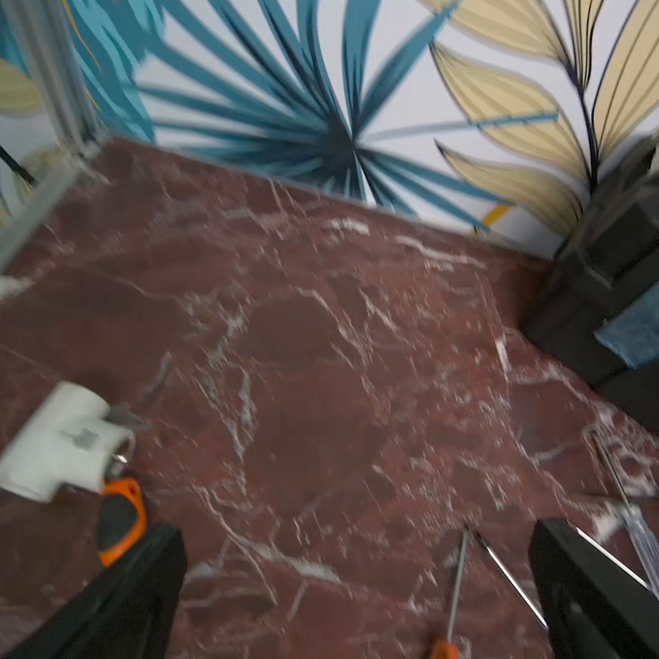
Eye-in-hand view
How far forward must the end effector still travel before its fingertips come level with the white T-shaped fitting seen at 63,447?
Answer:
Approximately 108 millimeters
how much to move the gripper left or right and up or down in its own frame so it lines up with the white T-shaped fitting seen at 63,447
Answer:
178 millimeters to the left; 78 millimeters down
